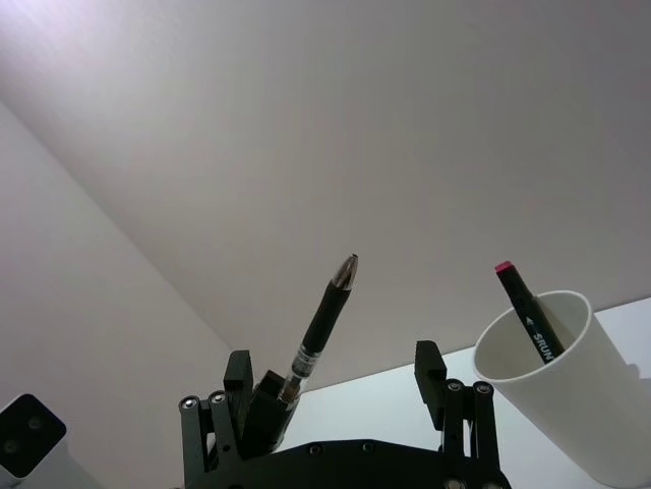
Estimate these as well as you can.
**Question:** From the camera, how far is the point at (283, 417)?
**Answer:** The depth is 22 cm.

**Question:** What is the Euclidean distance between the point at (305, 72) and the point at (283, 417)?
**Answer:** Approximately 36 cm.

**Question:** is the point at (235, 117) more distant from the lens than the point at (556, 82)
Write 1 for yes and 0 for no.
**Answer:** 1

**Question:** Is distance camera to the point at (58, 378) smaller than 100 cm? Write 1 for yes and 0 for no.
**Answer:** 1

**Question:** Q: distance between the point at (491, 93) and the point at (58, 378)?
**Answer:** About 74 cm.

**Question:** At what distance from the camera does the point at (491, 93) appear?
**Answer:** Maybe 35 cm.

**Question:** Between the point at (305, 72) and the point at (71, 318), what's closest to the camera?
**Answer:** It's the point at (305, 72).

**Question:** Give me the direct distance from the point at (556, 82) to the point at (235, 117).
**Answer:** roughly 37 cm

